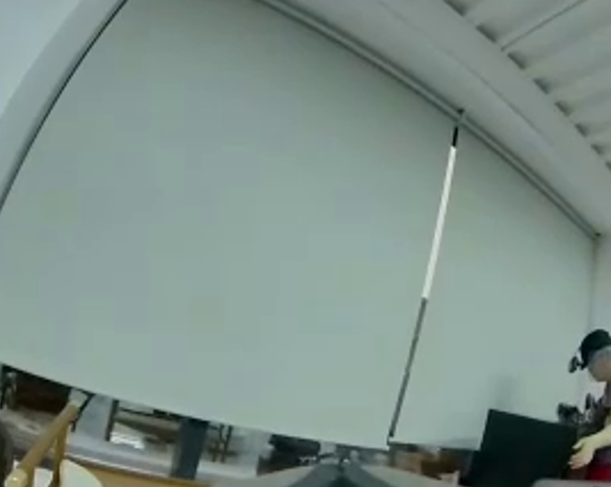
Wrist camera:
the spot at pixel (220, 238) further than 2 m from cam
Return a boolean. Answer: false
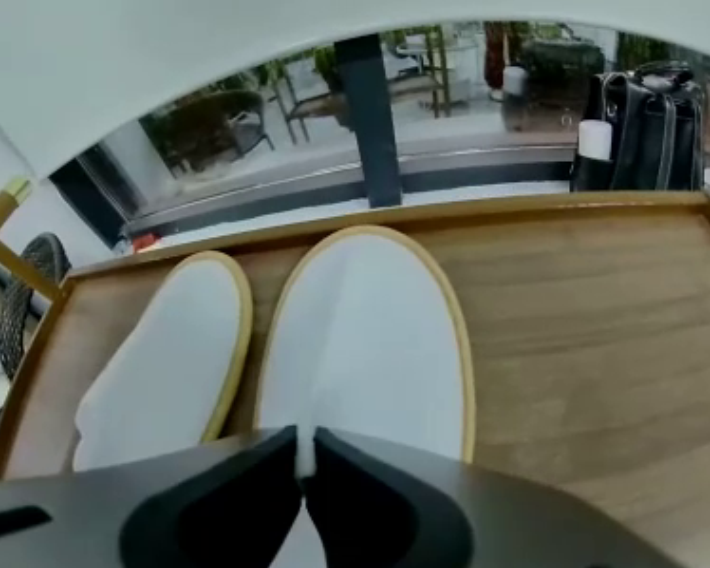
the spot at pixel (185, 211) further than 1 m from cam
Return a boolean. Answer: false
